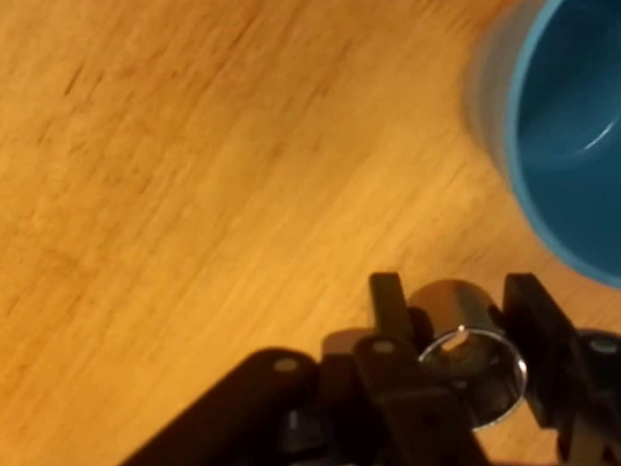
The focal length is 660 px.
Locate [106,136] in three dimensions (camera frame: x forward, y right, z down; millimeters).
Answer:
(212, -64, -30)

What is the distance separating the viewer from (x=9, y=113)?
0.690 feet

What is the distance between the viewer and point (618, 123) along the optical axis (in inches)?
8.22

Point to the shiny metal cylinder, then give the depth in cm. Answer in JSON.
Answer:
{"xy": [458, 317], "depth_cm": 15.2}

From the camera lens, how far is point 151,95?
0.684 ft

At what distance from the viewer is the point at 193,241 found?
223mm

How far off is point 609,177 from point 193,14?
135 millimetres

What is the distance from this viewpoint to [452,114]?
0.690 ft

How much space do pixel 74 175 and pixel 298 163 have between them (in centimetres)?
7.1

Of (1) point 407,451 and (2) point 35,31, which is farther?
(2) point 35,31

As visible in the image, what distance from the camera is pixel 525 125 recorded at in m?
0.211

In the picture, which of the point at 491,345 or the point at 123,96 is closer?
the point at 491,345

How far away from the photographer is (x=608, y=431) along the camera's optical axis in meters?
0.102

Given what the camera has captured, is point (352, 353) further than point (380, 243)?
No

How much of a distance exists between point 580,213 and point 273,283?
102mm

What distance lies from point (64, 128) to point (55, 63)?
19 mm

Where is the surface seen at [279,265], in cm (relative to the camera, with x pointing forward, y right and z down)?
(22.5, -1.0, 1.1)

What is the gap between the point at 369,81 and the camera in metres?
0.207
